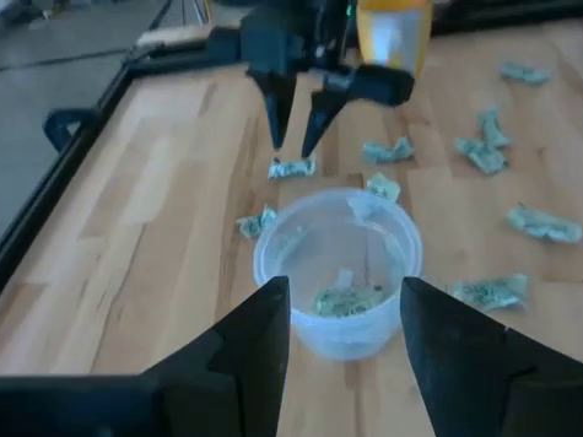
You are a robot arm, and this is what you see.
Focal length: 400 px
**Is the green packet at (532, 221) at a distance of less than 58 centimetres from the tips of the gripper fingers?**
yes

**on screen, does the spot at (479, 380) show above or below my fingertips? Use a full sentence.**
The spot at (479, 380) appears below the fingertips in the picture.

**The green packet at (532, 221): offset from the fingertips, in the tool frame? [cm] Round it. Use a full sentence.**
Move the gripper 18 centimetres right, 6 centimetres down and 22 centimetres forward.

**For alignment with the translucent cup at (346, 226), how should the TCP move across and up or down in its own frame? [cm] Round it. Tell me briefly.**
Go 2 centimetres right and 5 centimetres down.

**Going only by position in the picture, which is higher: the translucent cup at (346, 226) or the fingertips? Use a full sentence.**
The translucent cup at (346, 226) is higher in the picture.

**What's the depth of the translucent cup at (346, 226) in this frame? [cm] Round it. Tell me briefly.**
I'd estimate 30 centimetres.

